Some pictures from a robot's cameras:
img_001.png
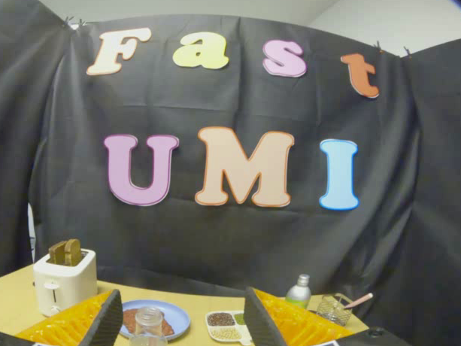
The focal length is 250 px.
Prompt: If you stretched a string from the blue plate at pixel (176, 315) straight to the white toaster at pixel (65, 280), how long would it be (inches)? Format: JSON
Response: {"answer_in": 11.6}

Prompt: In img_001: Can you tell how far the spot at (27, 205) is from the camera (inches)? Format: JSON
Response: {"answer_in": 31.2}

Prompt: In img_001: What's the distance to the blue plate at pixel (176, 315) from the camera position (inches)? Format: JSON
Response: {"answer_in": 20.0}

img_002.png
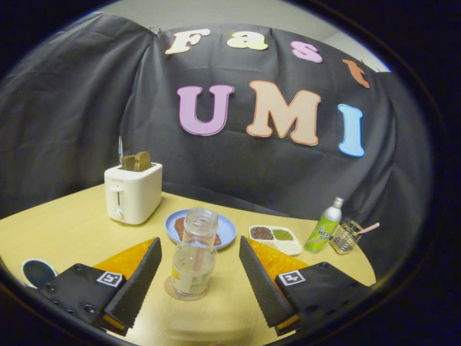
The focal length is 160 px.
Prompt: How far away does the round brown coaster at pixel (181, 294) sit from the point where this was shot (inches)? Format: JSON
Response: {"answer_in": 6.7}

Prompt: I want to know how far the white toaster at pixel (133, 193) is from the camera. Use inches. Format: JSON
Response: {"answer_in": 13.2}

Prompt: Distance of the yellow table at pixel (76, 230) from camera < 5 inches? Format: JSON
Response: {"answer": false}

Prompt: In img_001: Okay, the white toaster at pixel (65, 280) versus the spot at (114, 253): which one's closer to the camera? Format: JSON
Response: {"answer": "white toaster at pixel (65, 280)"}

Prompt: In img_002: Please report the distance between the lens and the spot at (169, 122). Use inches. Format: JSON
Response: {"answer_in": 29.4}

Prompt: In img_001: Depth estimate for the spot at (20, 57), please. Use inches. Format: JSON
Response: {"answer_in": 25.4}

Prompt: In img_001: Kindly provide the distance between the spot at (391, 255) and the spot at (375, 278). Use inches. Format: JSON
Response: {"answer_in": 4.9}

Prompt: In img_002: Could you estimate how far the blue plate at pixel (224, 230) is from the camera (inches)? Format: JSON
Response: {"answer_in": 15.9}

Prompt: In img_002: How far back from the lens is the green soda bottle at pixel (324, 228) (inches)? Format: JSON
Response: {"answer_in": 13.1}

